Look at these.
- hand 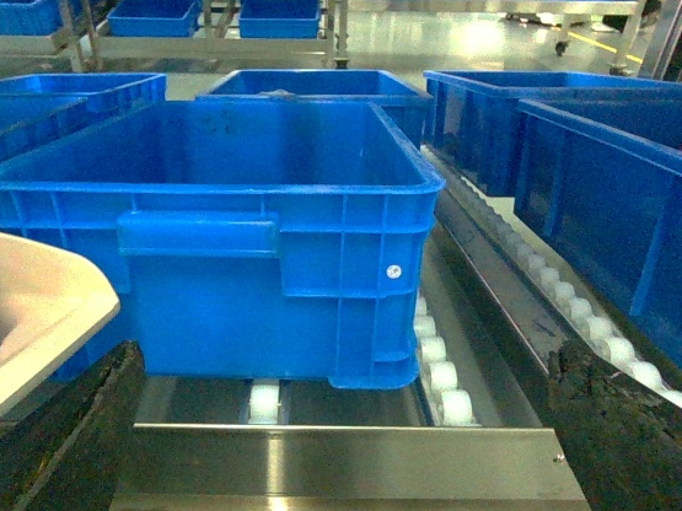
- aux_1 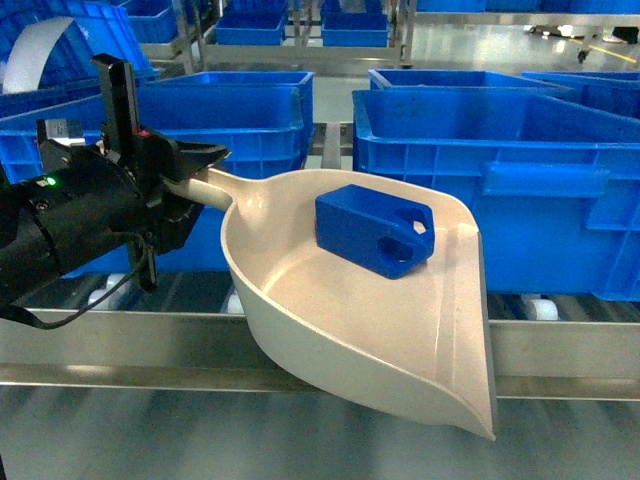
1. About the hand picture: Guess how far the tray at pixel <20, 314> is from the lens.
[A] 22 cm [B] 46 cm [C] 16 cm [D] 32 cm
D
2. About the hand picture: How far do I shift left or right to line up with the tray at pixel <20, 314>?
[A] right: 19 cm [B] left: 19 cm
B
